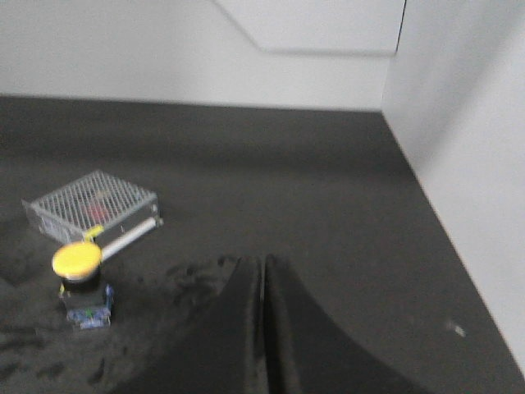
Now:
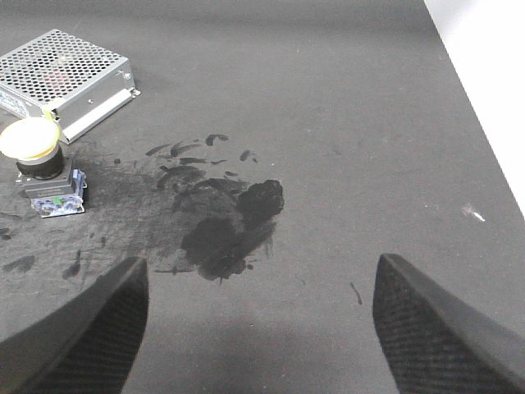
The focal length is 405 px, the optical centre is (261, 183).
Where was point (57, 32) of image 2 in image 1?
[99, 173]
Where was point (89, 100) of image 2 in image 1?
[122, 228]
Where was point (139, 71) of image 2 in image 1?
[164, 204]
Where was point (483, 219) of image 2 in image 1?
[464, 335]
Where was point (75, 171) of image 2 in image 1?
[108, 288]
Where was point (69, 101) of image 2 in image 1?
[105, 228]
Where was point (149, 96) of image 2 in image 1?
[171, 225]
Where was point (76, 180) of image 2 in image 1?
[107, 296]
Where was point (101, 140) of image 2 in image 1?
[128, 262]
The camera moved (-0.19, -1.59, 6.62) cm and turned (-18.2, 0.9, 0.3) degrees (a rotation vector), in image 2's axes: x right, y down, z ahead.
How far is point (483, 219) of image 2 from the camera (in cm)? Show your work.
Same point in image 1: (464, 335)
Lens distortion: small
Corrected for the turn = (464, 335) rotated by (18.2, -0.9, -0.3) degrees = (444, 198)
Disparity in x = 444 - 483 = -39 px
Pixels from centre = 444 - 261 = 183 px
Depth = (focal length * move right - pixels from centre * move ahead) / disparity = (405 * (-0.19) - 183 * 6.62) / (-39) = (-76.95 - 1211.46) / (-39) = -1288.41 / (-39) = 33.0 cm
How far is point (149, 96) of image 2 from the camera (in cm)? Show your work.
Same point in image 1: (171, 225)
Lens distortion: small
Corrected for the turn = (171, 225) rotated by (18.2, -0.9, -0.3) degrees = (162, 95)
Disparity in x = 162 - 149 = 13 px
Pixels from centre = 162 - 261 = -99 px
Depth = (focal length * move right - pixels from centre * move ahead) / disparity = (405 * (-0.19) - (-99) * 6.62) / 13 = (-76.95 - (-655.38)) / 13 = 578.43 / 13 = 44.5 cm
